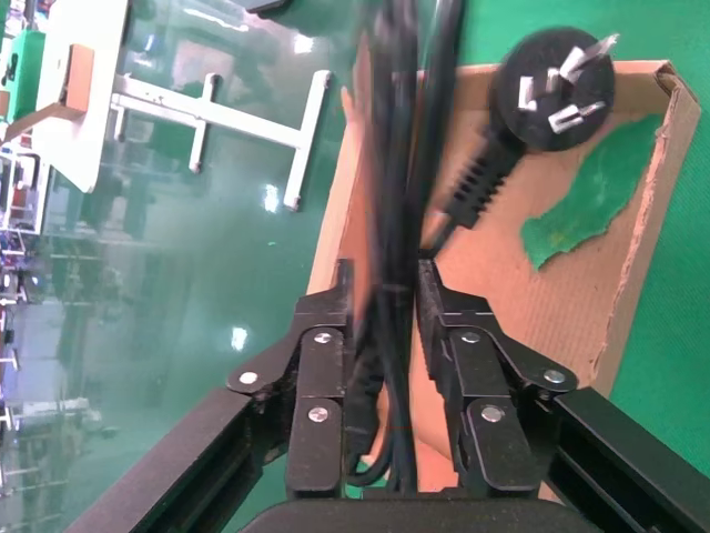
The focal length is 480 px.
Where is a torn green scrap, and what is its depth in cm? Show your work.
Position in the image: (590, 200)
Opposite edges: (578, 172), (619, 211)
Apparent size = √((619 − 578)² + (211 − 172)²) = 57 px
Actual size ≈ 3.0 cm
Depth = focal length × actual size / apparent size = 480 × 3.0 / 57 = 25.3 cm
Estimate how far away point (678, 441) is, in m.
0.228
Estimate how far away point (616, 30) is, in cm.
25.2
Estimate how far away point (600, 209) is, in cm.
25.4
